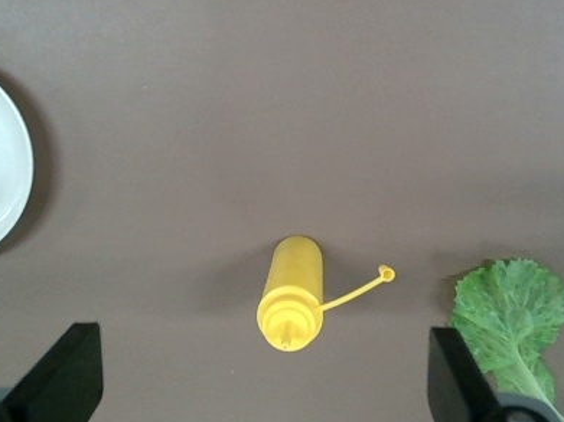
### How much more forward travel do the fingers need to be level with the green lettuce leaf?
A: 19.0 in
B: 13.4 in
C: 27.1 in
B: 13.4 in

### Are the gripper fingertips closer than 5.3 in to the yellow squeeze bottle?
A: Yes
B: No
B: No

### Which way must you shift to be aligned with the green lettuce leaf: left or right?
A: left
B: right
B: right

